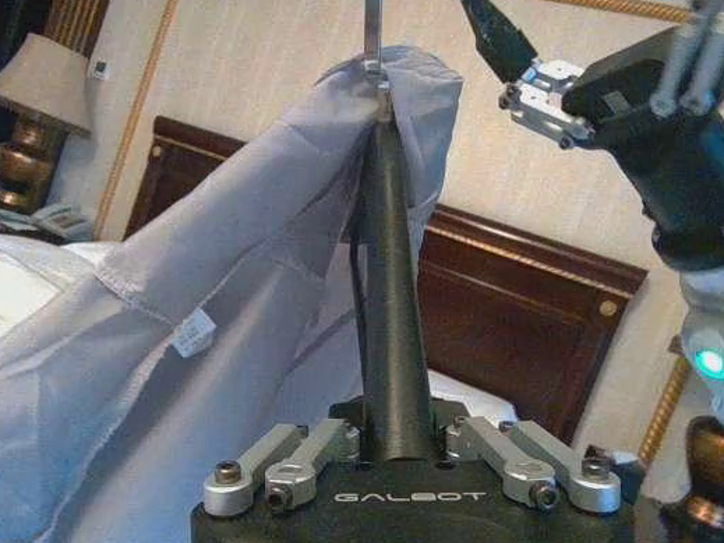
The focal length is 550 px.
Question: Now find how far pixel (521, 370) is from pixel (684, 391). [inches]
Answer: 18 inches

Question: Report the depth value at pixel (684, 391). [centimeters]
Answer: 160 centimeters

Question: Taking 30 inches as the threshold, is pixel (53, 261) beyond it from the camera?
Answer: yes

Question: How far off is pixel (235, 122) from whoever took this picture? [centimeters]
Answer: 225 centimeters

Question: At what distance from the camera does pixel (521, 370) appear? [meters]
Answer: 1.74 meters

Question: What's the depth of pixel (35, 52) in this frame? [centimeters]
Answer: 223 centimeters

